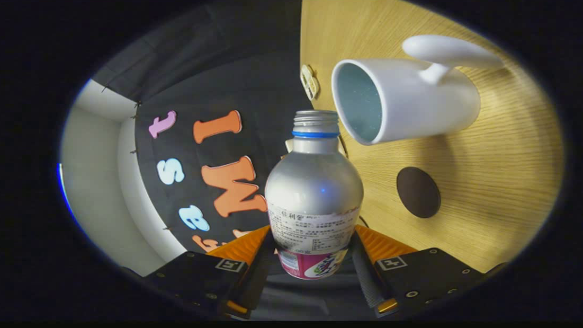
the silver bottle at (313,191)–point (319,147) distance:
30mm
point (377,250)–the white cup at (413,100) distance:
117mm
the dark round coaster at (418,192)–point (441,171) distance:
70mm
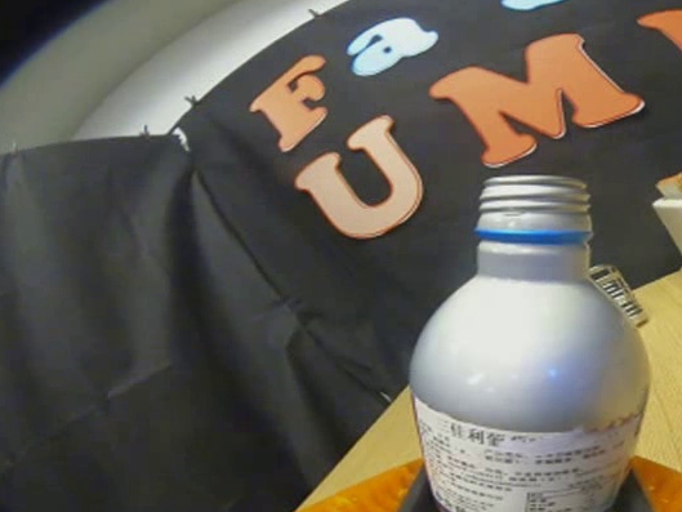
point (611,41)–the bottle at (529,400) distance:
946mm
point (273,70)–point (462,136) distance:
663mm
point (527,413)–point (614,114) distance:
882mm
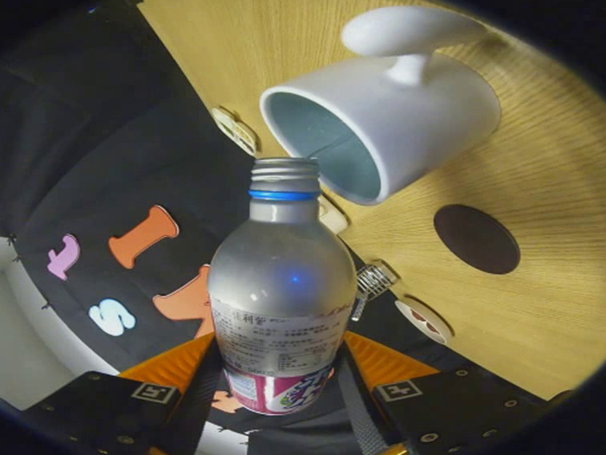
the bottle at (282,288)–point (225,189) distance:
779mm
the cup at (384,123)–point (420,373) distance:
119mm
point (303,392)–the coaster at (476,239) distance:
234mm
